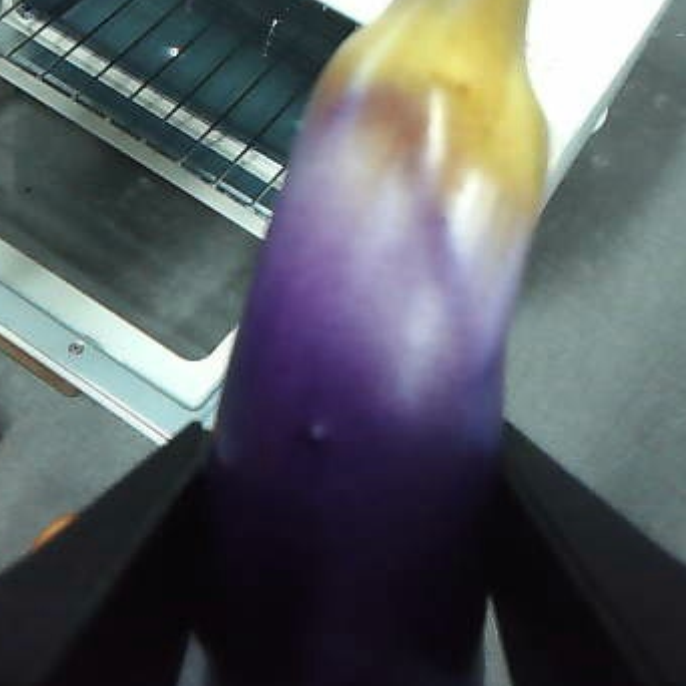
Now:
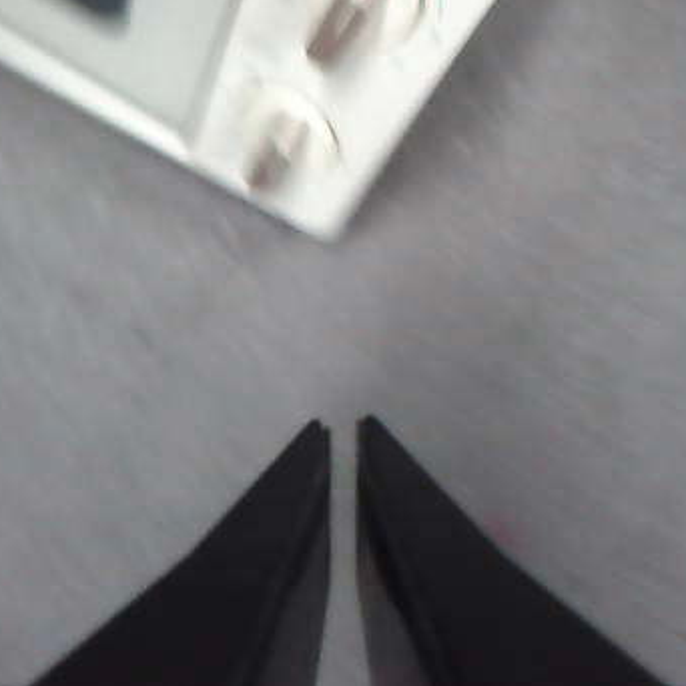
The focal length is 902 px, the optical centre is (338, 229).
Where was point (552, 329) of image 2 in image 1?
[652, 415]
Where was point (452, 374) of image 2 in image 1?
[563, 440]
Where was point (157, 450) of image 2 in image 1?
hidden
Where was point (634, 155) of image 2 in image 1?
out of view
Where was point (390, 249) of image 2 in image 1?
[521, 342]
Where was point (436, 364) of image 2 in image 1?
[551, 431]
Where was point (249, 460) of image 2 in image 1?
hidden
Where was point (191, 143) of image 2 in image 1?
hidden
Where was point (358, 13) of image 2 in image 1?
hidden
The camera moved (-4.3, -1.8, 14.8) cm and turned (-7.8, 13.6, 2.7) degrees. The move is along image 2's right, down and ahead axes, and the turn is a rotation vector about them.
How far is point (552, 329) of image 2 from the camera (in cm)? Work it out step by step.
Match in image 1: (652, 415)
Lens distortion: small
Without the rotation = (652, 415) rotated by (7.8, -13.6, -2.7) degrees = (428, 274)
Shift in x = 428 − 552 = -124 px
Pixels from centre = 428 − 338 = 90 px
Depth = (focal length × move right − pixels from centre × move ahead) / shift = (902 × (-4.3) − 90 × 14.8) / (-124) = (-3878.6 − 1332) / (-124) = -5210.6 / (-124) = 42.0 cm
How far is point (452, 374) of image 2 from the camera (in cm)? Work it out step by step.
Match in image 1: (563, 440)
Lens distortion: small
Without the rotation = (563, 440) rotated by (7.8, -13.6, -2.7) degrees = (348, 304)
Shift in x = 348 − 452 = -104 px
Pixels from centre = 348 − 338 = 10 px
Depth = (focal length × move right − pixels from centre × move ahead) / shift = (902 × (-4.3) − 10 × 14.8) / (-104) = (-3878.6 − 148) / (-104) = -4026.6 / (-104) = 38.7 cm
